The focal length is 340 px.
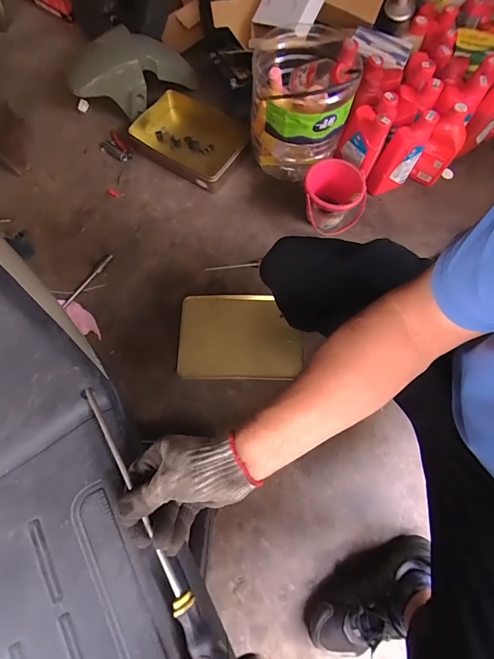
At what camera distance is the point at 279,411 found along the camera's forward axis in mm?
344

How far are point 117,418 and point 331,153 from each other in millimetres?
881

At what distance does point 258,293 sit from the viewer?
900 millimetres

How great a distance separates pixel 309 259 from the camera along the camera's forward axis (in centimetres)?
55.8

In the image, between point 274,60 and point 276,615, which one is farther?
point 274,60

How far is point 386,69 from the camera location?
87.8cm

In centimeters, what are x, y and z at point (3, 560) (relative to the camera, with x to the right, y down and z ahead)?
(-24.3, 23.0, 36.3)

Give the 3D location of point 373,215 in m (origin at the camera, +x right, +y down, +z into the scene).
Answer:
(0.374, -0.338, 0.970)

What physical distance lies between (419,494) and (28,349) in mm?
821

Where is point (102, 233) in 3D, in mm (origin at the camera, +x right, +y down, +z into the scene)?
(-390, -263, 917)

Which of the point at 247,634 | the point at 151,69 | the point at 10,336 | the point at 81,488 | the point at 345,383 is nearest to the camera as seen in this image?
the point at 10,336

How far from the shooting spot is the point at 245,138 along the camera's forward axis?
1.135 m

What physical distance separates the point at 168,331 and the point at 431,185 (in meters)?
0.900

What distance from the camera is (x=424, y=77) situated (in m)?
0.880

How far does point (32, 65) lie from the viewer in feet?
3.826

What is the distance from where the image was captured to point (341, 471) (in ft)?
2.574

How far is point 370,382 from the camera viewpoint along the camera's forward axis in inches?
13.56

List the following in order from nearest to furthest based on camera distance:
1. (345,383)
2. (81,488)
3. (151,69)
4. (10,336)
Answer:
(10,336)
(345,383)
(81,488)
(151,69)

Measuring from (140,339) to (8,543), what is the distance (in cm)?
53.6

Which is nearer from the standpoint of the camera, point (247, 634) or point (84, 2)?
point (247, 634)

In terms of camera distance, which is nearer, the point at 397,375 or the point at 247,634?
the point at 397,375

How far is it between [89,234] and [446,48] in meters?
1.122

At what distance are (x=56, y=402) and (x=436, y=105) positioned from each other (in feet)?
3.615
